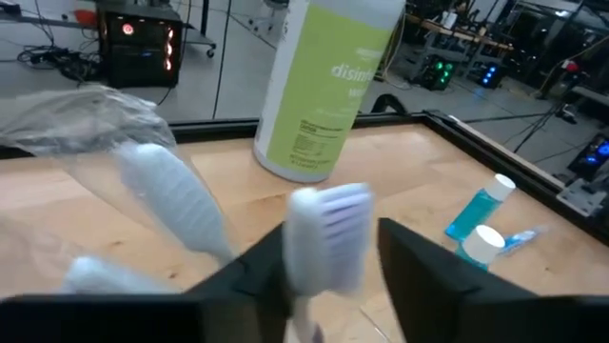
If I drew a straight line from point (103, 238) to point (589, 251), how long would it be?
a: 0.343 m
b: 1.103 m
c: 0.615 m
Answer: c: 0.615 m
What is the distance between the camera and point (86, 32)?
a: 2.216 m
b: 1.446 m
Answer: a: 2.216 m
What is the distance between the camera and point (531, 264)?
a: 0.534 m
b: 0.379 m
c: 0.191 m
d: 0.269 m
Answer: b: 0.379 m
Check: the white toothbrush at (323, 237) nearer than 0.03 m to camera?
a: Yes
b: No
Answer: b: No
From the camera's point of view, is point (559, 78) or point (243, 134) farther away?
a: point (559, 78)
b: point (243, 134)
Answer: a: point (559, 78)
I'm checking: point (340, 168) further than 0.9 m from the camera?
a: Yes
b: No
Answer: b: No
